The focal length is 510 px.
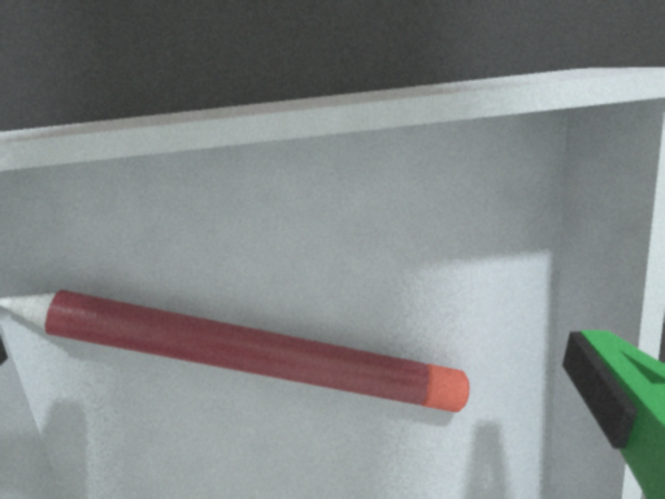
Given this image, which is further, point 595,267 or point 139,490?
point 139,490

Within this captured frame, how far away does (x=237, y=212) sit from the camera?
10.9 centimetres

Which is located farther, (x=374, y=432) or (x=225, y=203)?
(x=374, y=432)

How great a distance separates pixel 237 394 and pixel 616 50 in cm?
11.4

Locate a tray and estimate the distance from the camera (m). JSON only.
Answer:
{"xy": [344, 269], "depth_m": 0.115}

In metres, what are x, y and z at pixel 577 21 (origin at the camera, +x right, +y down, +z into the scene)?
(0.050, -0.046, 0.103)

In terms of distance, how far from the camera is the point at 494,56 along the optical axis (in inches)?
4.12

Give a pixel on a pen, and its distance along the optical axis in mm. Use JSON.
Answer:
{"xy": [242, 348], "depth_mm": 109}

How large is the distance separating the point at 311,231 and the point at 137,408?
0.061 m

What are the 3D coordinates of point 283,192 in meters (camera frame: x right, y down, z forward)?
(-0.010, -0.012, 0.108)

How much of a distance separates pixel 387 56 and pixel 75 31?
0.061 metres

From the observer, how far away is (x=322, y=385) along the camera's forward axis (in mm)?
114

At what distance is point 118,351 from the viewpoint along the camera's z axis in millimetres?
118

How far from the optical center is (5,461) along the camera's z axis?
0.111 meters

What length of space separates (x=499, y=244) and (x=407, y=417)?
4.9 centimetres

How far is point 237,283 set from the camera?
114 millimetres

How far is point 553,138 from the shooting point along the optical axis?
0.108 metres

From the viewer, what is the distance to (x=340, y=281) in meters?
0.116
